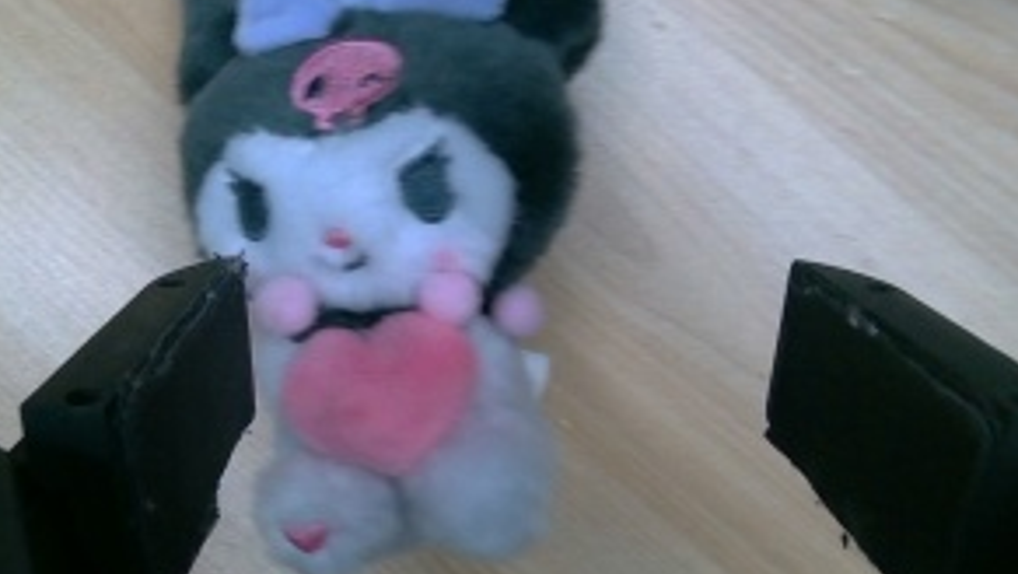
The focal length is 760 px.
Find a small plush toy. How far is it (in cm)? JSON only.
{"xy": [376, 64], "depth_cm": 12.5}
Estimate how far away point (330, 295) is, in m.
0.12
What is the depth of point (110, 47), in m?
0.17
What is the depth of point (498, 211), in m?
0.12
